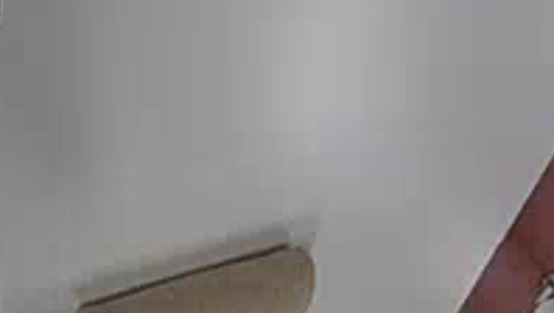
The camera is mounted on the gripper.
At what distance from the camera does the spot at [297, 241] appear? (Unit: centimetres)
44.6 cm

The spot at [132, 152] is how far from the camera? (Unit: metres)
0.318 m

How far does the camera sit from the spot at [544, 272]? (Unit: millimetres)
3398 mm

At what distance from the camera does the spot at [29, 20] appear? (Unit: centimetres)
24.4 cm

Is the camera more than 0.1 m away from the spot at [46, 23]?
yes

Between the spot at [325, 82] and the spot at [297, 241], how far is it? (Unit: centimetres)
14.3 cm

